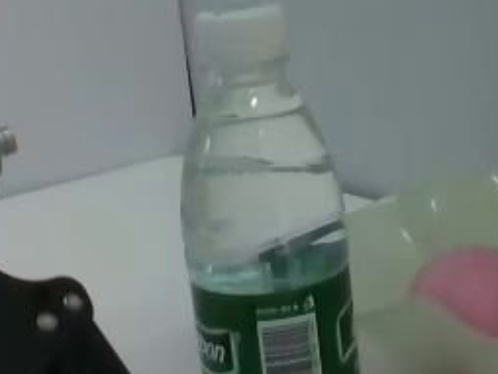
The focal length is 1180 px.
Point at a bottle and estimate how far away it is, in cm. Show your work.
Pixel: (261, 194)
Endpoints: (188, 262), (346, 246)
Apparent size = √((346 − 188)² + (262 − 246)²) = 159 px
True size ≈ 5.7 cm
Depth = focal length × true size / apparent size = 1180 × 5.7 / 159 = 42.3 cm
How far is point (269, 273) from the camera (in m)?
0.41
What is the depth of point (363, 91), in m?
0.79
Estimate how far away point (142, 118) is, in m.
0.97
